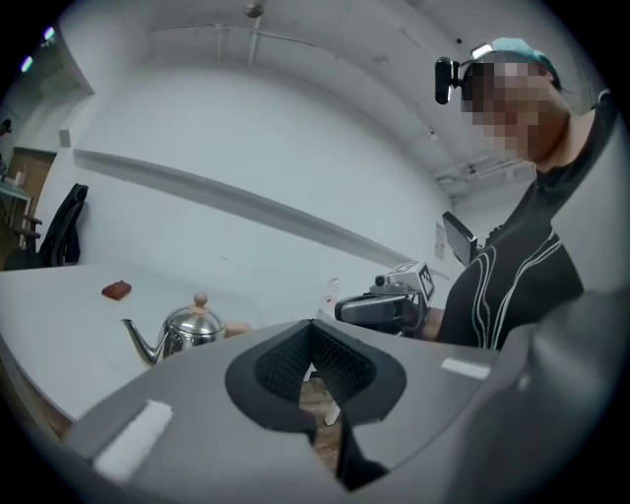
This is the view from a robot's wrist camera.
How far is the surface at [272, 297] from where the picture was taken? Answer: 1.163 m
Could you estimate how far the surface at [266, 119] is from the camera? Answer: 1.048 m
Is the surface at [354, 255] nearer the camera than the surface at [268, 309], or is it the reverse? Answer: the surface at [268, 309]
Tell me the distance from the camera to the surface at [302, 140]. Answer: 1.170 m
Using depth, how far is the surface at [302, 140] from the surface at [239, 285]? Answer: 1.375 m
